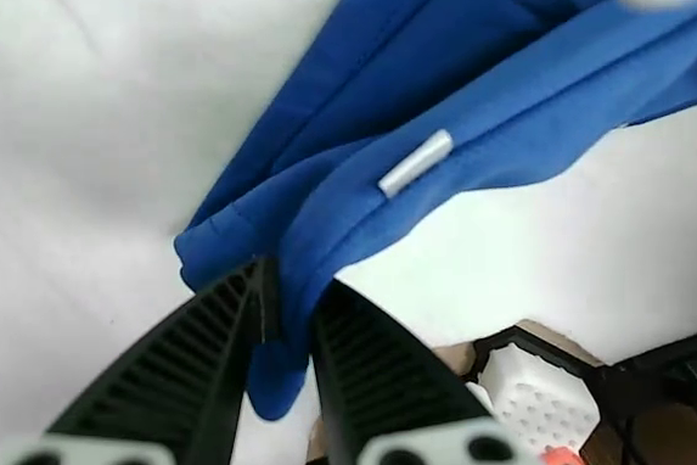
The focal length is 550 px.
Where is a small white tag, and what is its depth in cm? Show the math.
Location: (416, 163)
Endpoints: (383, 193), (450, 135)
Size in pixels = √((450 - 383)² + (193 - 135)²) = 89 px
Physical size ≈ 1.9 cm
Distance from the camera = focal length × physical size / size in pixels = 550 × 1.9 / 89 = 11.7 cm
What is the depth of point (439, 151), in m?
0.119
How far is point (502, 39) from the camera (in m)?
0.139
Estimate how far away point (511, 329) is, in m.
0.219
